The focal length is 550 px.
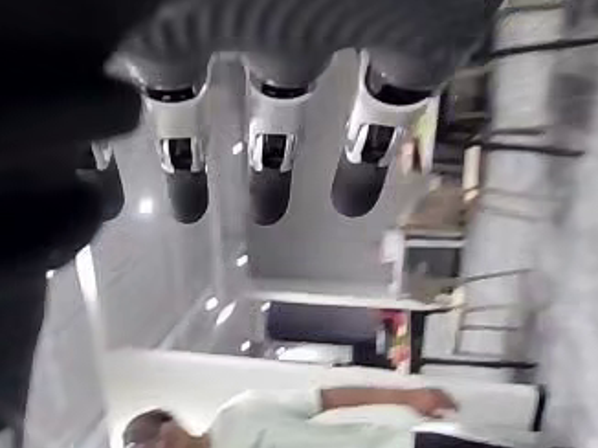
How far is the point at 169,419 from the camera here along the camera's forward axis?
1.294 metres

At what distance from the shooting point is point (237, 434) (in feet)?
4.325

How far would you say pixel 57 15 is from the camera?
0.175 feet

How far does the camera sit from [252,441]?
1301 millimetres

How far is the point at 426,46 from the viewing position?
3.78 inches

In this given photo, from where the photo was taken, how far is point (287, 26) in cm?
8.3

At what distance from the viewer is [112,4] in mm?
58
